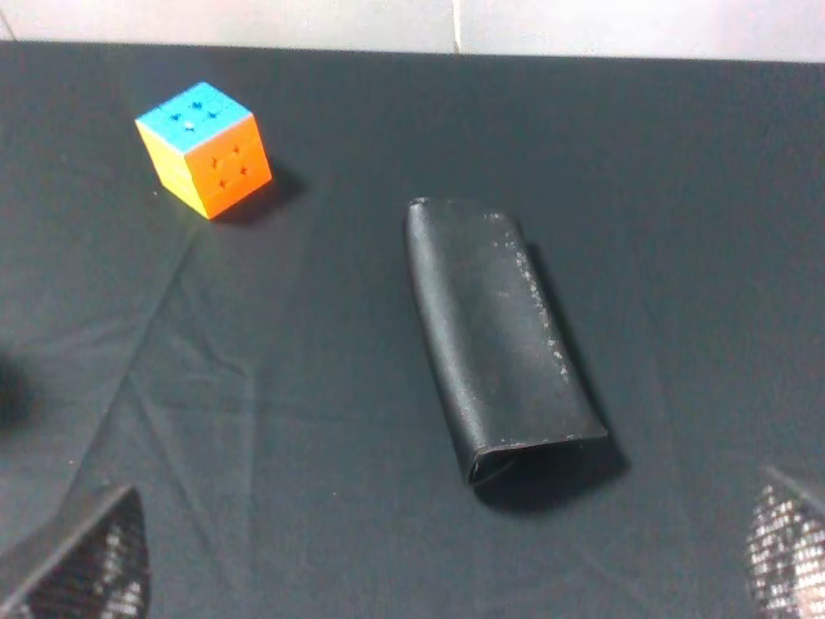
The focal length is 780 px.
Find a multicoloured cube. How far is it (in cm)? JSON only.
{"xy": [201, 138], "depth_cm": 50.5}
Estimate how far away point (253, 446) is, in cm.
41.5
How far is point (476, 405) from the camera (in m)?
0.386
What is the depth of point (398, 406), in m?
0.423
